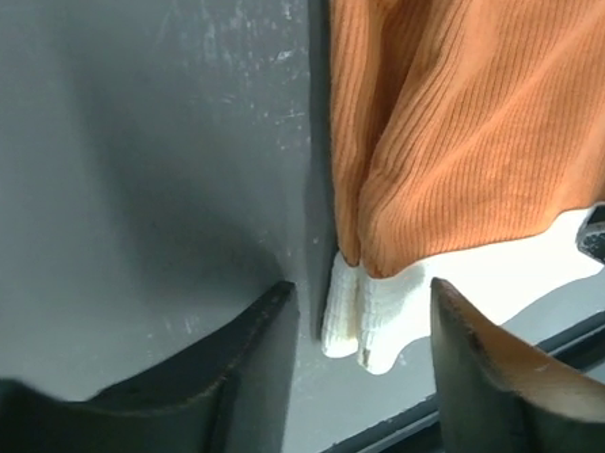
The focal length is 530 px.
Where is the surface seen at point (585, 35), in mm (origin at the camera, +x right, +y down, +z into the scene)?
(81, -55, 144)

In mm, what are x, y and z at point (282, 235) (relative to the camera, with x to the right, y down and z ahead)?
(-5, 2, 143)

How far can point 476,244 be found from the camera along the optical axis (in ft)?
0.53

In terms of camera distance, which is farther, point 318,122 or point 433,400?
point 433,400

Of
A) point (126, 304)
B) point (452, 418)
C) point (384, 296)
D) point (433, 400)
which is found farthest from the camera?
point (433, 400)

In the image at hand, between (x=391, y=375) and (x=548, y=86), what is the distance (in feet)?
0.37

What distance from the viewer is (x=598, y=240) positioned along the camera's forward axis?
184 mm

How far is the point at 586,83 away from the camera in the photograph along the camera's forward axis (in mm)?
152

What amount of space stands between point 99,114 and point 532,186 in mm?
124

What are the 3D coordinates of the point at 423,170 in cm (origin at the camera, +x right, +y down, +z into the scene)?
(3.1, -1.4, 13.1)

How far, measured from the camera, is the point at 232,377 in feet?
0.28

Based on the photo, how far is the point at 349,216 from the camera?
0.14m

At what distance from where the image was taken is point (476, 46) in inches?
4.80

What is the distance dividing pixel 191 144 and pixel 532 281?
5.26 inches

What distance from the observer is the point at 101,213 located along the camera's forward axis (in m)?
0.12

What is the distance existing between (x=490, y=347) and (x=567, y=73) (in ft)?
0.33

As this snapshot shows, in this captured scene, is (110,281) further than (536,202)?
No

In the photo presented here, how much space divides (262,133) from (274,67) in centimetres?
1.6

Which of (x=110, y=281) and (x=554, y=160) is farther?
(x=554, y=160)

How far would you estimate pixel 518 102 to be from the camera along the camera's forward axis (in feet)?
0.47

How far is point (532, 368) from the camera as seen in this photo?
81mm

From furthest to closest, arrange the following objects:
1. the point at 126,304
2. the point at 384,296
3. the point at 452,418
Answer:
1. the point at 384,296
2. the point at 126,304
3. the point at 452,418

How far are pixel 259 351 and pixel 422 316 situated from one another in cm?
7.7
